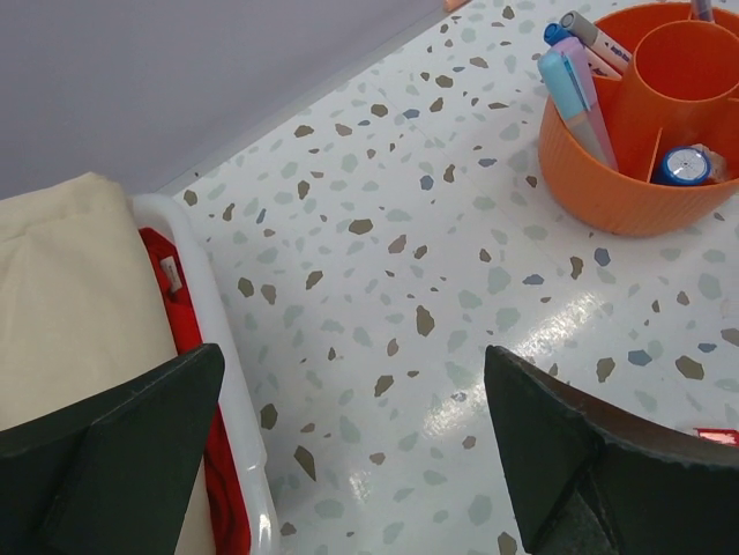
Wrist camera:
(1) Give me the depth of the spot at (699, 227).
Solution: 351 mm.
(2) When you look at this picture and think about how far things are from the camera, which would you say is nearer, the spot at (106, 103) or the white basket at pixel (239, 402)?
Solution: The white basket at pixel (239, 402).
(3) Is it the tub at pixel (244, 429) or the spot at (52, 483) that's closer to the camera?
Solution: The spot at (52, 483).
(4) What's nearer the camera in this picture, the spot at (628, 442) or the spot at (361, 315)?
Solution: The spot at (628, 442).
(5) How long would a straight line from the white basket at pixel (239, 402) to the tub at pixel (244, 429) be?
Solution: 15 mm.
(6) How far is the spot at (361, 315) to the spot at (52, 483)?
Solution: 297 mm.
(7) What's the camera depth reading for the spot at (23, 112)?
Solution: 346 mm.
